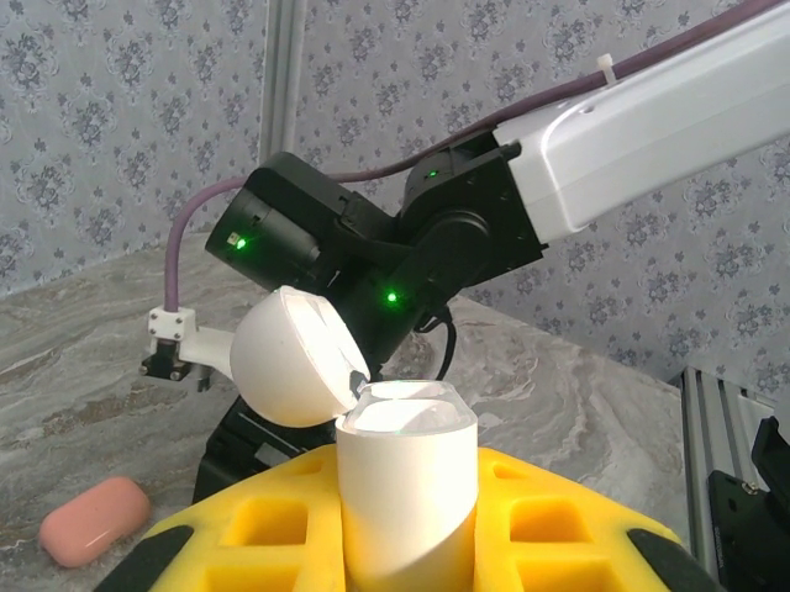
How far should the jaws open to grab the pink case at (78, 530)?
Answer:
0.039 m
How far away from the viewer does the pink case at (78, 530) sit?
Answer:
0.309 m
